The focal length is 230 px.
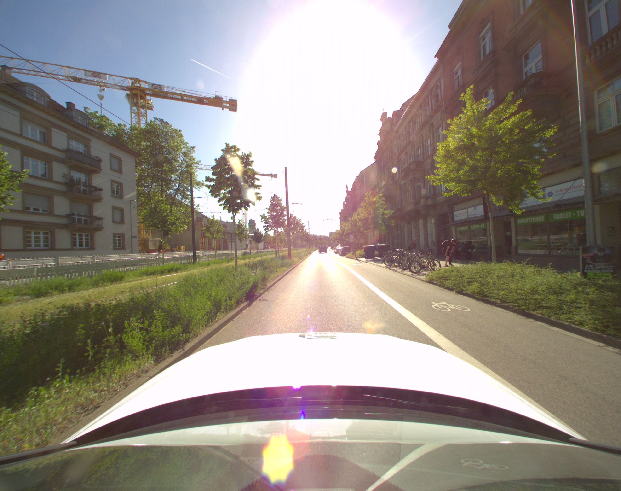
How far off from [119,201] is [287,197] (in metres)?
21.9

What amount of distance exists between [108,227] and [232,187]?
28.5 m

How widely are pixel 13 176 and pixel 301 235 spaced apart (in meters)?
31.3

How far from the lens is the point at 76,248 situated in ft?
77.8

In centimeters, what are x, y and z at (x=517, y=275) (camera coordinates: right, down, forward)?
(562, 86, 643)

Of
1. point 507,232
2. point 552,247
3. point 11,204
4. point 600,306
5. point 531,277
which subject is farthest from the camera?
point 507,232

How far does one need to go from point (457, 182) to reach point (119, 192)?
36.3 m

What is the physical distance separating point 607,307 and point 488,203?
612 centimetres

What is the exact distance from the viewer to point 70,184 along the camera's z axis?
23.0 metres

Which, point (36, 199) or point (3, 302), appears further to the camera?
point (36, 199)

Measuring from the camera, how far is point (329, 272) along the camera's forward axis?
13599 mm

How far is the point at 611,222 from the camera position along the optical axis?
906 centimetres

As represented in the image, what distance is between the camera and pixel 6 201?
9.50 metres

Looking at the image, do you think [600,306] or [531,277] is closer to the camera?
[600,306]

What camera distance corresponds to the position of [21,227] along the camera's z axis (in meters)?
19.2

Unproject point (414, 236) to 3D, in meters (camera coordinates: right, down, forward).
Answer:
(12.00, -0.93, 27.88)

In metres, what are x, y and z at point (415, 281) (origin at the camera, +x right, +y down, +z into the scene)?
(4.15, 1.54, 9.61)

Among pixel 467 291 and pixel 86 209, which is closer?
pixel 467 291

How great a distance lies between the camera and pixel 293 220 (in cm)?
2916

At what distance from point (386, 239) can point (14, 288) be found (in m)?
39.4

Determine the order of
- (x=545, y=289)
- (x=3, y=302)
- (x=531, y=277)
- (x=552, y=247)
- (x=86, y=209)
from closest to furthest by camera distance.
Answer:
(x=545, y=289) → (x=531, y=277) → (x=3, y=302) → (x=552, y=247) → (x=86, y=209)

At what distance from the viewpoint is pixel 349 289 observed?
27.2 ft

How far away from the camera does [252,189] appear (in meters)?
9.29
